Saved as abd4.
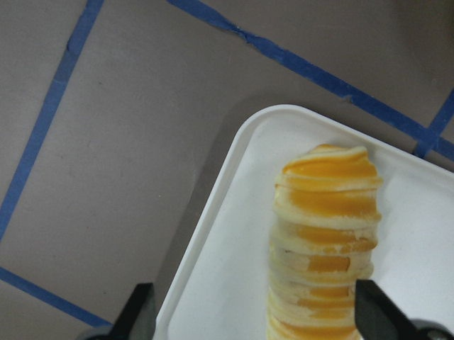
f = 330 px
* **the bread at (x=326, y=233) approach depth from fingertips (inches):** 1.3
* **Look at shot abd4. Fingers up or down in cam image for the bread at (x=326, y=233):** up
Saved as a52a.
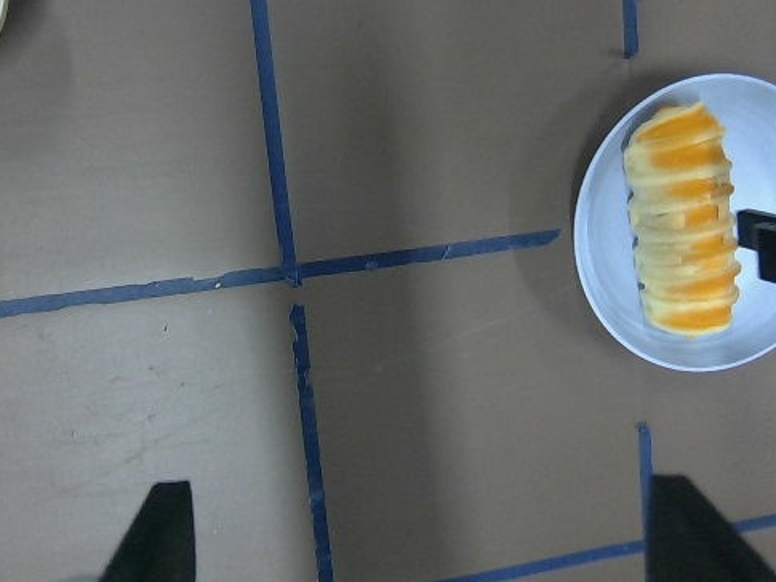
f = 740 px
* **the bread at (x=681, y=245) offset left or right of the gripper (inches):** right 7.6
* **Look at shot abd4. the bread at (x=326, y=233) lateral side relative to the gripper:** right
